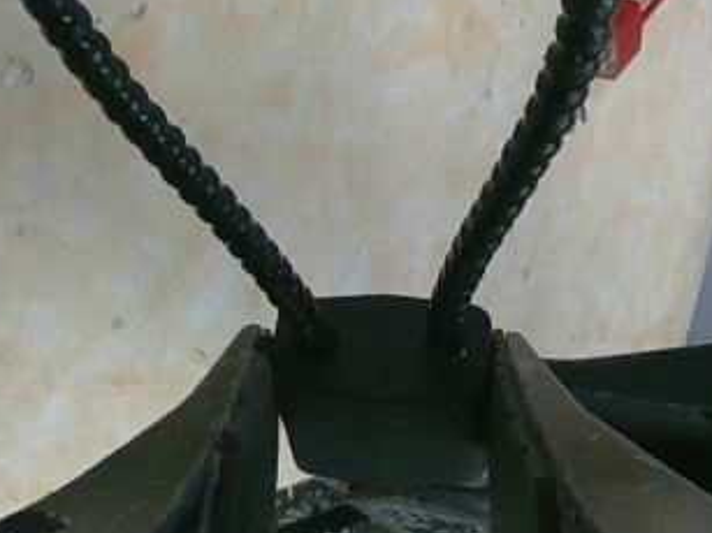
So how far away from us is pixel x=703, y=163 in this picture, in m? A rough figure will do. 0.65 metres
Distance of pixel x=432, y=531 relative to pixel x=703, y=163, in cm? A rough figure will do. 55 centimetres
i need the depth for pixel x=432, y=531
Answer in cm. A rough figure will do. 17 centimetres
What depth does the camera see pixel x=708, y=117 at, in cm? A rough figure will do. 63 centimetres
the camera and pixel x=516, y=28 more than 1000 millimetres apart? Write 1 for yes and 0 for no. 0
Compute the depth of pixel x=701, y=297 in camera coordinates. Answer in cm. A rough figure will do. 75 centimetres
